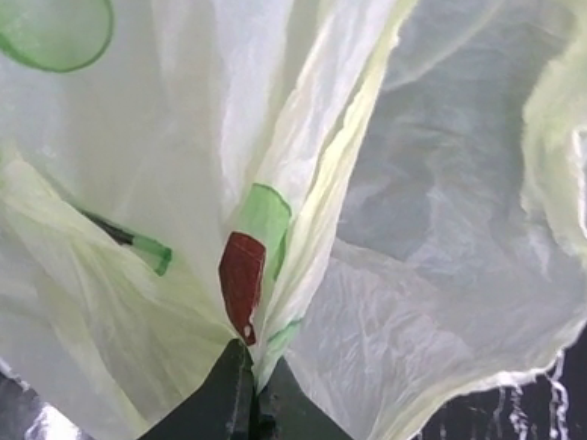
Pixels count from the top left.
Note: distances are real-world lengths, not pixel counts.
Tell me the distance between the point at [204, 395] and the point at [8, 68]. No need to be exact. ~17 cm
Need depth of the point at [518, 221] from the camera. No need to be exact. ~29 cm
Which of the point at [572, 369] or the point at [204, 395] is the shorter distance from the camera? The point at [204, 395]
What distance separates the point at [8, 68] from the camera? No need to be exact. ~21 cm
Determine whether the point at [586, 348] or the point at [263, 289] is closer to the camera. The point at [263, 289]
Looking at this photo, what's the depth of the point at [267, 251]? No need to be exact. ~12 cm
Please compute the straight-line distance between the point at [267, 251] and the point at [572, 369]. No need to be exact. ~44 cm
